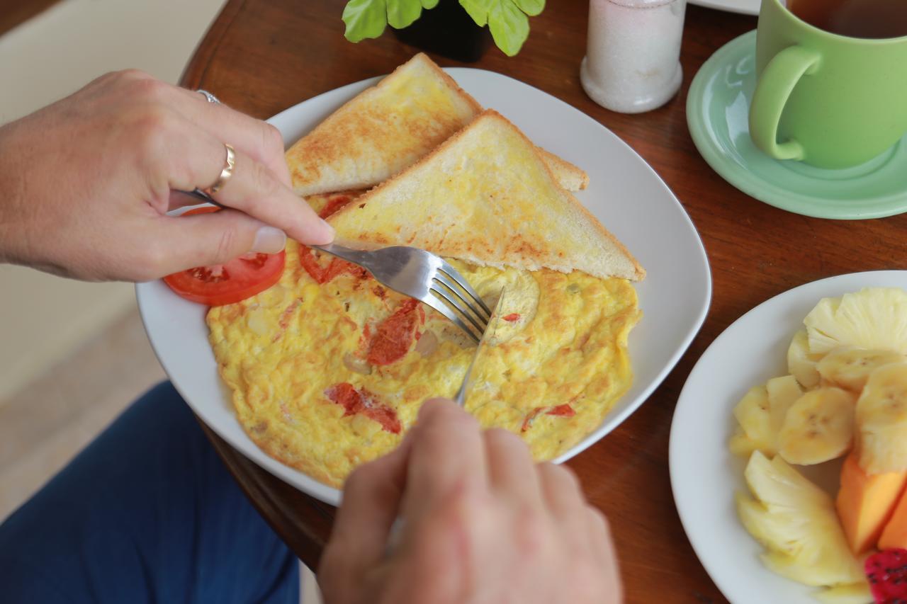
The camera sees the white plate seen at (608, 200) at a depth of 65 centimeters.
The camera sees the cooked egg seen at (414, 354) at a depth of 61 centimeters.
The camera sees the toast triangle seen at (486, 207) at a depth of 65 centimeters.
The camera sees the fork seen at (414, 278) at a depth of 61 centimeters.
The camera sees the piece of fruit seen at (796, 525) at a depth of 52 centimeters.
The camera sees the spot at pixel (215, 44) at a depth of 75 centimeters.
